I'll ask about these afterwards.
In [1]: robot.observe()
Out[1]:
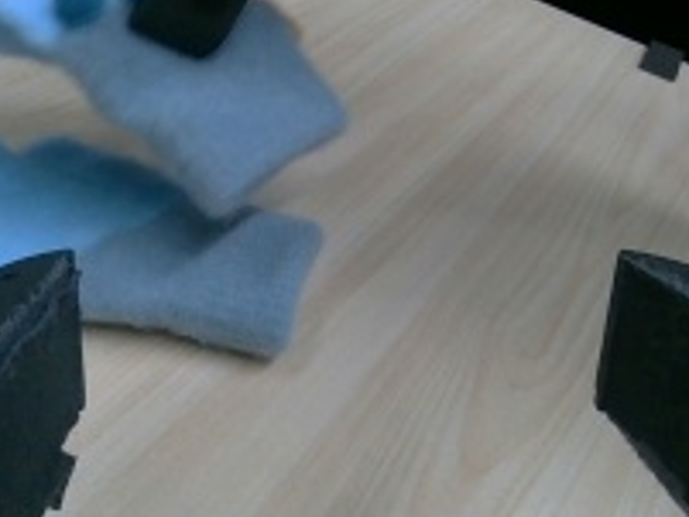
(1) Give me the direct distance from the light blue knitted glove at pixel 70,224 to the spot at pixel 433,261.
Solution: approx. 12.0cm
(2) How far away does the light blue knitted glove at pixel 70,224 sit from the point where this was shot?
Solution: approx. 21.5cm
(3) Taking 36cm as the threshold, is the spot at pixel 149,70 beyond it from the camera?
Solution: no
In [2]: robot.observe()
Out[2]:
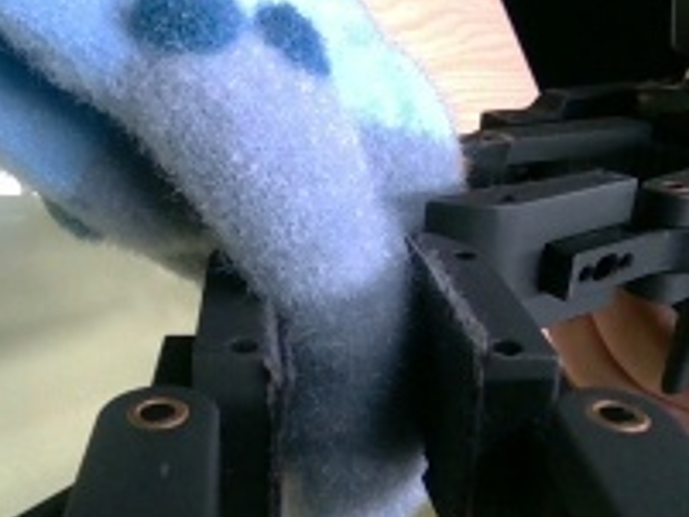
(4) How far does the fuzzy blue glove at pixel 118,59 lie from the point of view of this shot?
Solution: approx. 8.5cm
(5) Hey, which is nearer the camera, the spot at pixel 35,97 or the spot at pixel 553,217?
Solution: the spot at pixel 35,97
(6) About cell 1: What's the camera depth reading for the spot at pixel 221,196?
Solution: approx. 19.1cm
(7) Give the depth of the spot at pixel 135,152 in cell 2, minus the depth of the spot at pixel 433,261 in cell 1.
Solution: -16.5cm
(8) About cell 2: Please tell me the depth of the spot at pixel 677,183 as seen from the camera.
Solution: approx. 13.8cm
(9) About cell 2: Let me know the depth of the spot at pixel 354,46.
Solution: approx. 11.0cm
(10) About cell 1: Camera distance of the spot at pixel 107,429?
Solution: approx. 17.8cm
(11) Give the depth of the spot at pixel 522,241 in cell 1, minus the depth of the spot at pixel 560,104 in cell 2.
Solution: 9.1cm
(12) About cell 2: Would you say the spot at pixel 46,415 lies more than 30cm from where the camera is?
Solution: no
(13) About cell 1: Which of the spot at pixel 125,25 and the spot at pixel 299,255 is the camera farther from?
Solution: the spot at pixel 299,255
